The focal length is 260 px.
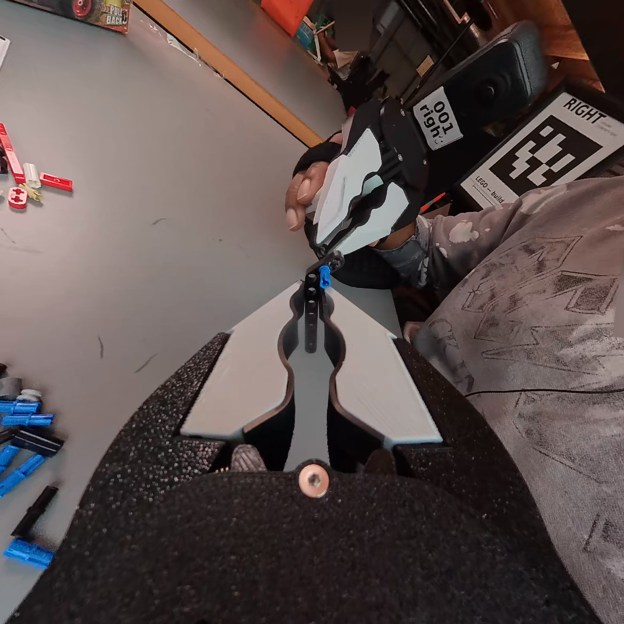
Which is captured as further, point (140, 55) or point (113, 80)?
point (140, 55)

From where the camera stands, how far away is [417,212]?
0.220 meters

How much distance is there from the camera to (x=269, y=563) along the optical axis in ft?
0.136

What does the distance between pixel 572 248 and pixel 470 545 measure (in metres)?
0.362

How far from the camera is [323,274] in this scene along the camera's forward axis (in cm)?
12.9

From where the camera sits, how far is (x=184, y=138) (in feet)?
1.052

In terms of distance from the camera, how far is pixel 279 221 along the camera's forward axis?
347 millimetres

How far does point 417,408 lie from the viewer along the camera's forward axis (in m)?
0.070

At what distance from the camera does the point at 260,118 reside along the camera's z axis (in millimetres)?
523

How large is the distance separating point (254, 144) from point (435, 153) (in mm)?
1013

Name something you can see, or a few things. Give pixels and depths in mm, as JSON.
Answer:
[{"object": "blue pin", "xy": [324, 275], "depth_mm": 128}, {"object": "grey table", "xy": [151, 169], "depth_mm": 257}]

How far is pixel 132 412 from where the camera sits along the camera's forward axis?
0.141 metres

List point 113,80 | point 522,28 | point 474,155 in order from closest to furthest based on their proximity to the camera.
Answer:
1. point 522,28
2. point 113,80
3. point 474,155

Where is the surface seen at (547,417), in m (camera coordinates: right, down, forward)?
(0.203, 0.091, 0.226)

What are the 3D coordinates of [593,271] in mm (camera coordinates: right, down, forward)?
(273, -39, 253)

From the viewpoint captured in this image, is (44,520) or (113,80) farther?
(113,80)

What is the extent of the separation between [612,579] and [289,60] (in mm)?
1366

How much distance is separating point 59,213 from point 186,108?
287 millimetres
